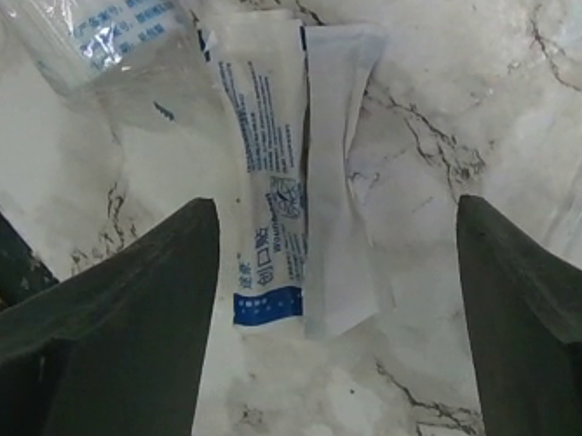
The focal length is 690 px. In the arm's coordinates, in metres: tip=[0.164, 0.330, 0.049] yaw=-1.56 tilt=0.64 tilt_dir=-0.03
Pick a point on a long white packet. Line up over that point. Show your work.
Long white packet: pixel (342, 292)
Going straight down, the gripper lands at: (336, 163)
Offset right in the picture: about 0.001 m
Offset up in the picture: about -0.037 m
Picture right, in the arm's axes = (cos(yaw), sin(yaw)) = (cos(-1.56), sin(-1.56)) = (0.011, -1.000)
Picture up, in the arm's axes = (-sin(yaw), cos(yaw)) = (1.000, 0.011)
Move = offset right * picture right + offset up * picture up = 0.001 * (0.011, -1.000) + (-0.037) * (1.000, 0.011) = (-0.037, -0.001) m
New position = tip + move = (0.164, 0.330) + (-0.037, -0.001) = (0.127, 0.329) m
Length of the move = sqrt((-0.037)^2 + (-0.001)^2) = 0.037 m
Lined up before moving (within 0.02 m)? 0.037 >= 0.02, so no
